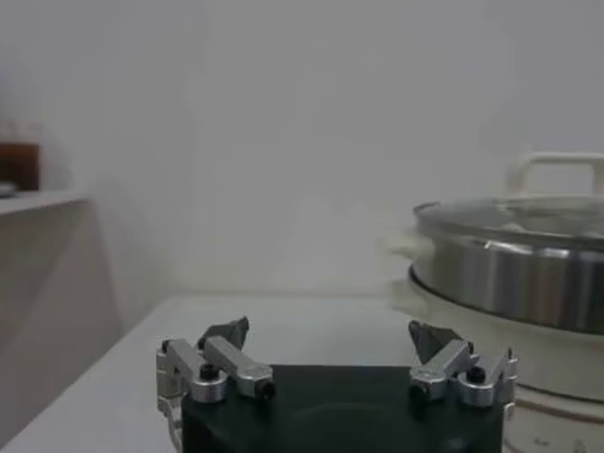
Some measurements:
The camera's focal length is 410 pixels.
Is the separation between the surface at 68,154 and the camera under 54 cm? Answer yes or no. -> No
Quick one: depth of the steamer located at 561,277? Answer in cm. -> 30.4 cm
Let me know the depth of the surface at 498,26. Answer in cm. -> 68.2 cm
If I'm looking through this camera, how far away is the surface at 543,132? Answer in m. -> 0.707 m
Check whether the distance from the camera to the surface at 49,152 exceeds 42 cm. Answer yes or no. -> Yes
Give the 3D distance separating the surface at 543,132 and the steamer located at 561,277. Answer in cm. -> 51.0 cm
